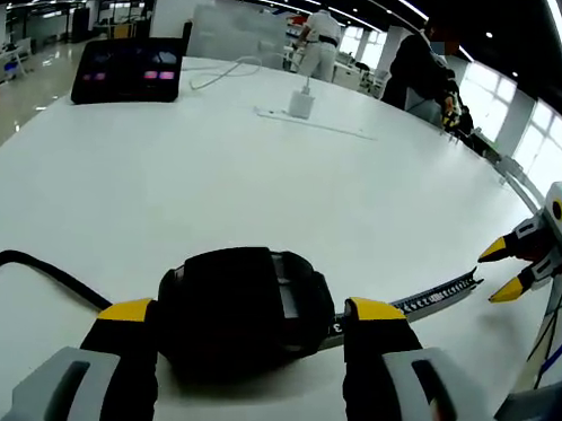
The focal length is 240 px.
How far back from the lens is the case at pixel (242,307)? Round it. I'd say 7 cm.
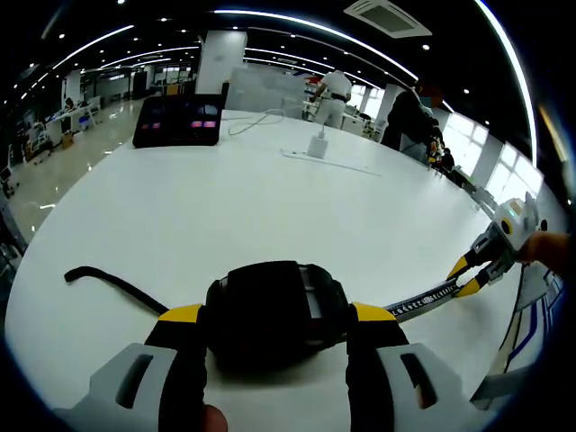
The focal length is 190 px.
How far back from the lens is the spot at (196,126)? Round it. I'd say 39 cm.
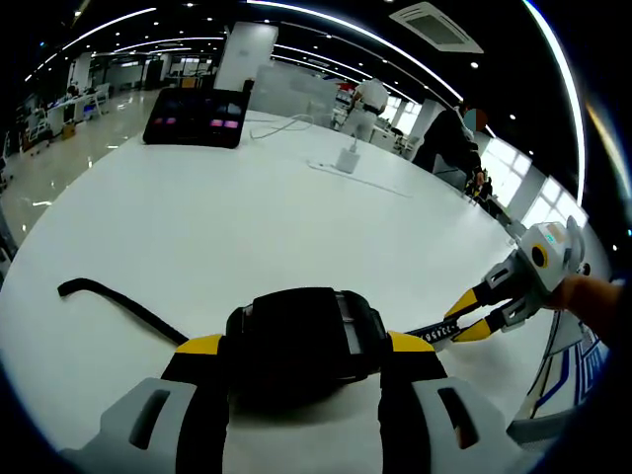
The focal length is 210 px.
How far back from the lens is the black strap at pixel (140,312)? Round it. I'd say 10 cm.
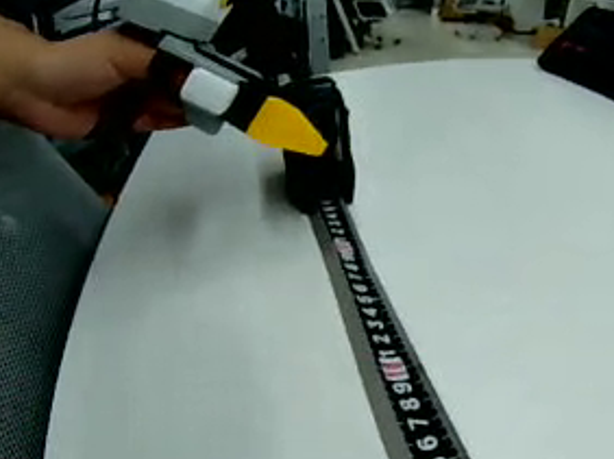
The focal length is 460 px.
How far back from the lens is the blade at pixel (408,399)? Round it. I'd say 17 cm.
